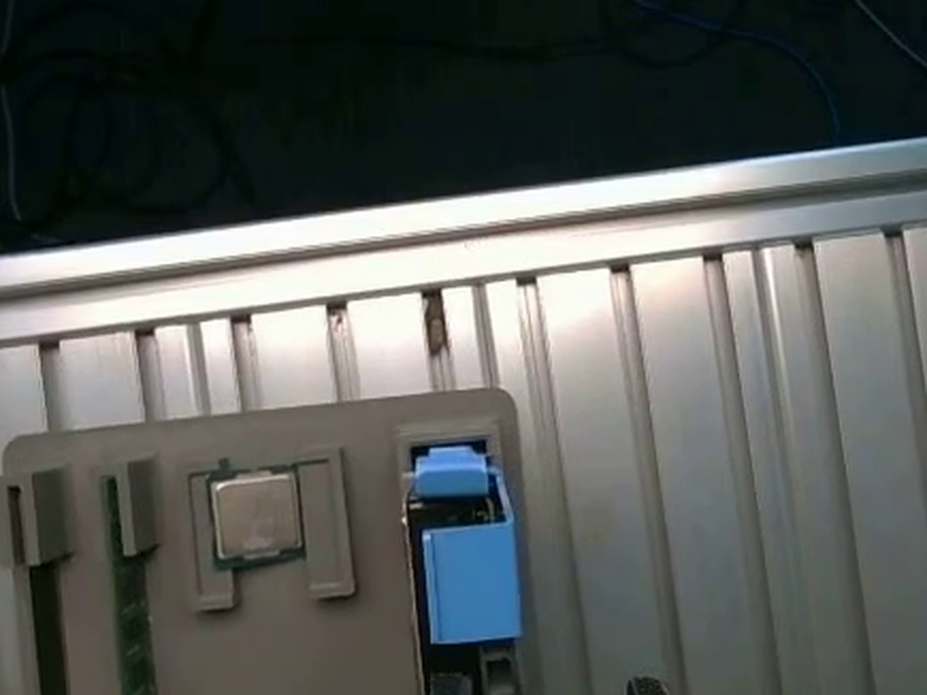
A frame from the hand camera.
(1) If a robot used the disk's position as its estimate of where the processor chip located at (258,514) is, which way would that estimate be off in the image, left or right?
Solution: Right.
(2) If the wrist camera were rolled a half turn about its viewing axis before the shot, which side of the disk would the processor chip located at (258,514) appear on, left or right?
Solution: Right.
